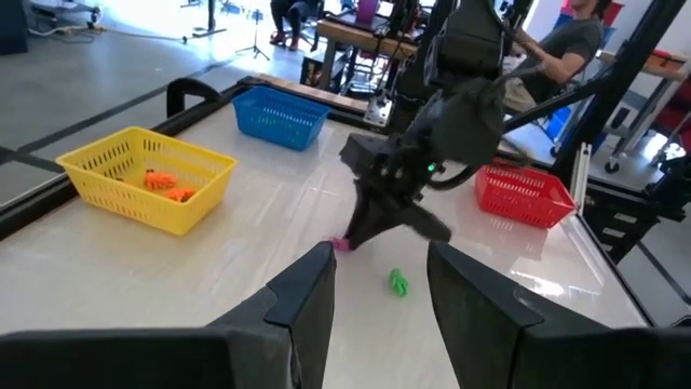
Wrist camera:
Prompt: Is the spot at pixel (353, 350) further away from the camera than the spot at pixel (135, 80)?
Response: no

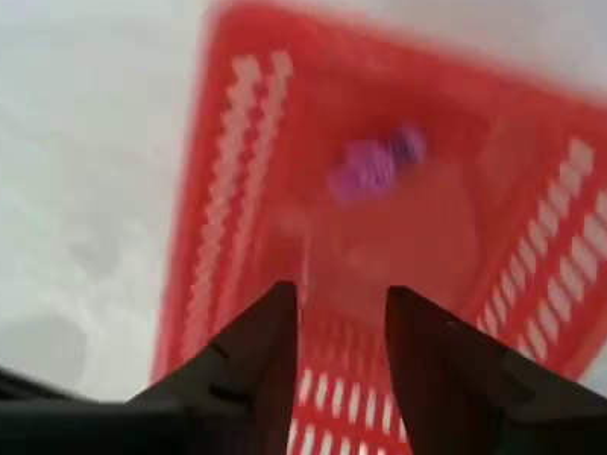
Prompt: Is the spot at pixel (22, 43) further away from the camera than the spot at pixel (70, 446)?
Response: yes

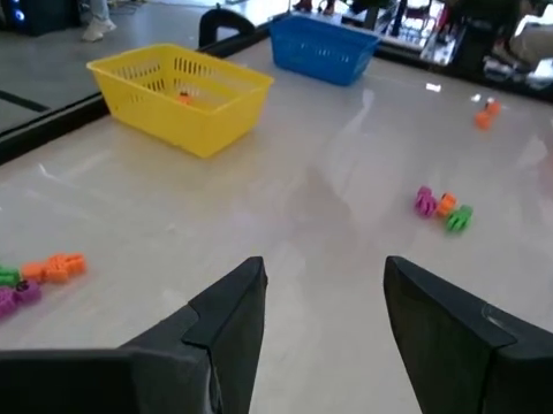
Prompt: Is the spot at pixel (413, 223) further away from the camera than the spot at pixel (422, 140)?
Response: no

